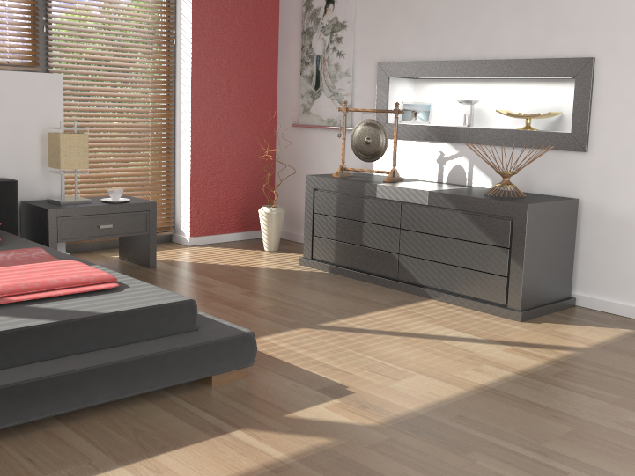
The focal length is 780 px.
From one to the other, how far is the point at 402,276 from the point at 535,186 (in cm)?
93

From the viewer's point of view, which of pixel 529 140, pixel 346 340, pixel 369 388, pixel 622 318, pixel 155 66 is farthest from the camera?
pixel 155 66

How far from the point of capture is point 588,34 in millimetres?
4173

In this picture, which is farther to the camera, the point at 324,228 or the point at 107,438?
the point at 324,228

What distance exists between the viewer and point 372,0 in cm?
532

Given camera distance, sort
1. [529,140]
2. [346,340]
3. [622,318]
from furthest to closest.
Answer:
[529,140]
[622,318]
[346,340]

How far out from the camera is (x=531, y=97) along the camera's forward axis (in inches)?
187

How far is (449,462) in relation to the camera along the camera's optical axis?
93.7 inches

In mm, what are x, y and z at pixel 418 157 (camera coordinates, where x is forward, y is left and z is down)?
(5140, -670, -536)

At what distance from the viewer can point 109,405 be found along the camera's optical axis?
9.03 ft

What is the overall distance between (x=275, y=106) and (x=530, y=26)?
2.34 m

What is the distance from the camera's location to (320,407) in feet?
9.12

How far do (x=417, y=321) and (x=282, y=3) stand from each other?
316cm

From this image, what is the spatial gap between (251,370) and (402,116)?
2.69 meters

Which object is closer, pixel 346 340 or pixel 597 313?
pixel 346 340

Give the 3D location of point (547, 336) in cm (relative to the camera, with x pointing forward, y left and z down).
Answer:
(374, -111, 47)

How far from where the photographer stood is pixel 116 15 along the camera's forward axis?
213 inches

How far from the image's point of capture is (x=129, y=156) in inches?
219

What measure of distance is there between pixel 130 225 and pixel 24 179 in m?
0.70

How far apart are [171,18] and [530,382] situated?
152 inches

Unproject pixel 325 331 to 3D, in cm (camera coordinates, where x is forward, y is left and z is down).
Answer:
(372, -4, 44)

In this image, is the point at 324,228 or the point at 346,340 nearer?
the point at 346,340

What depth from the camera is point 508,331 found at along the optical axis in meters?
3.81
